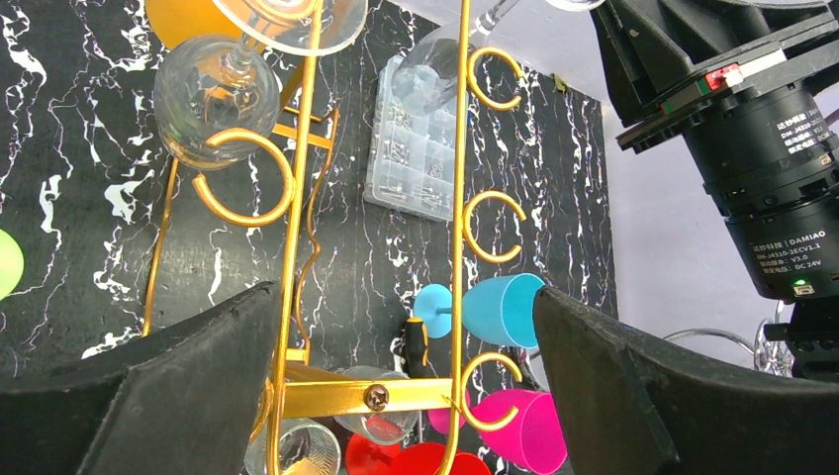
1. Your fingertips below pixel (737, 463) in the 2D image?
no
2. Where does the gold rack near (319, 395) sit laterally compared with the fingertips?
3.1 centimetres left
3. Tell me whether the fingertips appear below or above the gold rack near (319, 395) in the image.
above
